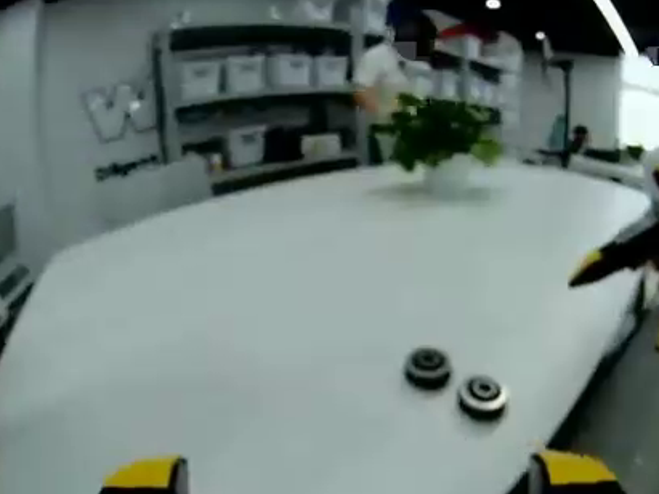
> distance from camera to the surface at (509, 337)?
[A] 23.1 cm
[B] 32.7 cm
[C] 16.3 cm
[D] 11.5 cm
[B]
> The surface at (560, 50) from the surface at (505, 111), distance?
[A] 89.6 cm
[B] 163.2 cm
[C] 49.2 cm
[B]
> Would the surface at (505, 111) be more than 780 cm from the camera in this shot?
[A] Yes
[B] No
[B]
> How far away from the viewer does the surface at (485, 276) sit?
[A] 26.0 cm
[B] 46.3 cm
[B]
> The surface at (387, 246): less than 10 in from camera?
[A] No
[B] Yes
[A]
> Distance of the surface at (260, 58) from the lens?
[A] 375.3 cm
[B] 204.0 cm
[B]
